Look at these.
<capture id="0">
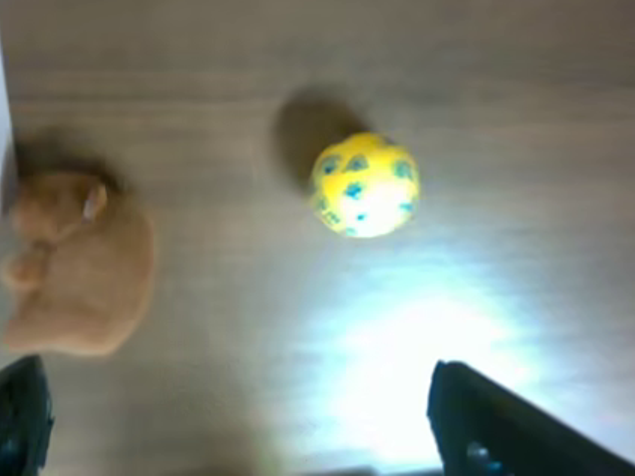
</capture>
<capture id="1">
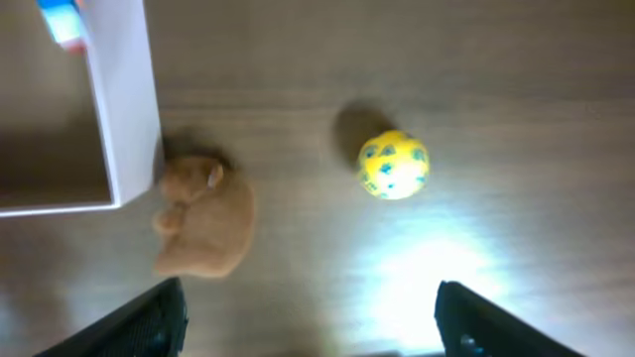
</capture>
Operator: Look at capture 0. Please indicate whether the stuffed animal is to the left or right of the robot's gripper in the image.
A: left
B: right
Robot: A: left
